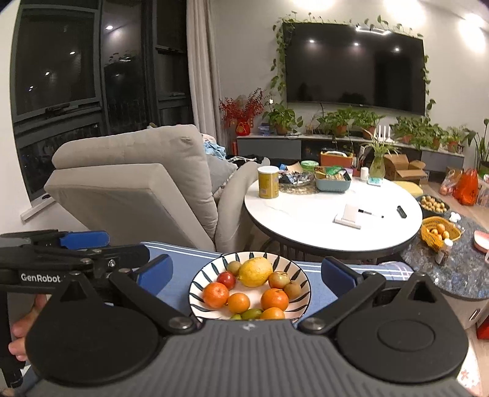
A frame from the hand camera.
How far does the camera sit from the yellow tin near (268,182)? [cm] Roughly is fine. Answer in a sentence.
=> The distance between the lens and the yellow tin near (268,182) is 90 cm.
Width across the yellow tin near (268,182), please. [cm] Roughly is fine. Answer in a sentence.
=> A gripper closing on the yellow tin near (268,182) needs an opening of about 8 cm.
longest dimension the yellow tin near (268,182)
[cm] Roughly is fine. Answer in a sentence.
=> The overall length of the yellow tin near (268,182) works out to 14 cm.
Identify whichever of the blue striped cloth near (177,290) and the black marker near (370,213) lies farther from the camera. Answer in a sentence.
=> Measured from the camera, the farther of the blue striped cloth near (177,290) and the black marker near (370,213) is the black marker.
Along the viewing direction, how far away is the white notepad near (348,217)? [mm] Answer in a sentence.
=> The depth of the white notepad near (348,217) is 707 mm.
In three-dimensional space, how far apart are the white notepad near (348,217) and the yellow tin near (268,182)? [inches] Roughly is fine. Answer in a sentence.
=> The estimated distance from the yellow tin near (268,182) to the white notepad near (348,217) is 14 in.
